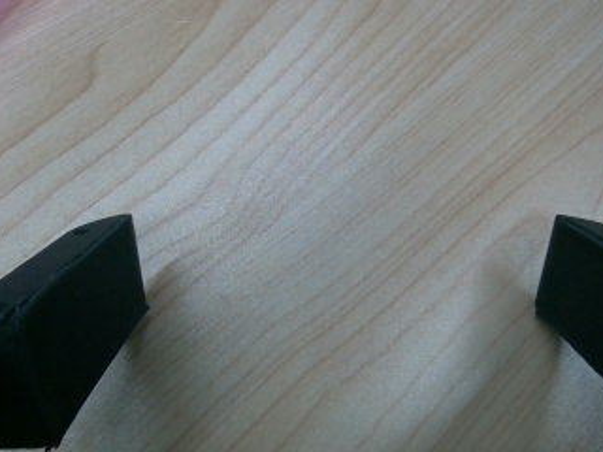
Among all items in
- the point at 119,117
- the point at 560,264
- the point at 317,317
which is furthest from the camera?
the point at 119,117

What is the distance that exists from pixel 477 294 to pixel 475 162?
3.8cm

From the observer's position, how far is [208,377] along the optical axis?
0.091 m

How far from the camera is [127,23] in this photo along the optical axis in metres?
0.137

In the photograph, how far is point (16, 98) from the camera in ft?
0.407

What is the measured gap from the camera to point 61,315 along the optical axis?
0.205 feet

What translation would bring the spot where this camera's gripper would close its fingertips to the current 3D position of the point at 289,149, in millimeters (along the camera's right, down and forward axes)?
(-14, -24, 4)

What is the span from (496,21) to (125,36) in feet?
0.406

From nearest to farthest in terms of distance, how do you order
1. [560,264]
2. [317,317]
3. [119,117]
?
1. [560,264]
2. [317,317]
3. [119,117]

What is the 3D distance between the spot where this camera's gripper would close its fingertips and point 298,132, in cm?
3.2

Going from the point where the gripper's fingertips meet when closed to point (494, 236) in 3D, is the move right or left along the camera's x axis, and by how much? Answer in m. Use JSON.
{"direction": "right", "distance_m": 0.039}

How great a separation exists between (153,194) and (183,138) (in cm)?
1.9

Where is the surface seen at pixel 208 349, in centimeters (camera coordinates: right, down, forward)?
(-2.1, 2.8, 9.3)

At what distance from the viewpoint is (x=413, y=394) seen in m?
0.089

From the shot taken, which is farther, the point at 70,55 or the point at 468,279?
the point at 70,55

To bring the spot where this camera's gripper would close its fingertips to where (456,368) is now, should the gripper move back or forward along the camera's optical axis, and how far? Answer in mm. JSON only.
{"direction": "back", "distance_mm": 20}

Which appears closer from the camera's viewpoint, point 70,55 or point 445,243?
point 445,243

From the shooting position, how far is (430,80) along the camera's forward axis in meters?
0.126

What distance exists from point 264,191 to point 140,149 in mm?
38

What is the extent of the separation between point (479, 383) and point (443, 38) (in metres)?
0.106

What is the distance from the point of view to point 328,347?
9.3 centimetres

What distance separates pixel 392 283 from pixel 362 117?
0.165 ft

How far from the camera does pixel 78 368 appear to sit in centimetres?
6.6

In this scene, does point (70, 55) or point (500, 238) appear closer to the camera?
point (500, 238)

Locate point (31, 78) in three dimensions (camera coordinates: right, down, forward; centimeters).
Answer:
(-8.4, -4.6, 12.7)

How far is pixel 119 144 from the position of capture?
0.117 m

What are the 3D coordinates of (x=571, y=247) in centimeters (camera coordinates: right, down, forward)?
(4.8, 0.4, 7.2)
